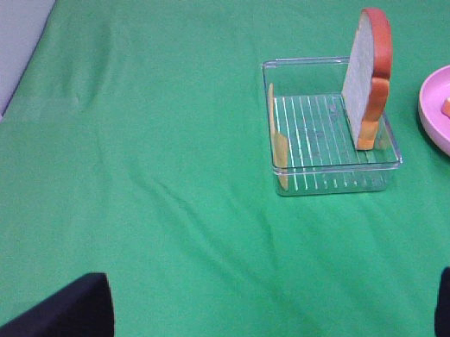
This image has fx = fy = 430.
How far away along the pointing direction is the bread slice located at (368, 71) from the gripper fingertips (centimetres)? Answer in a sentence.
Counting only the direction the gripper points, the bread slice located at (368, 71) is ahead of the jaw tips by 35.5 centimetres.
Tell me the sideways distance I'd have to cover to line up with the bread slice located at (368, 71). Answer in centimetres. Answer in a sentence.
The lateral move that lines the hand up with the bread slice located at (368, 71) is 10.3 centimetres to the right.
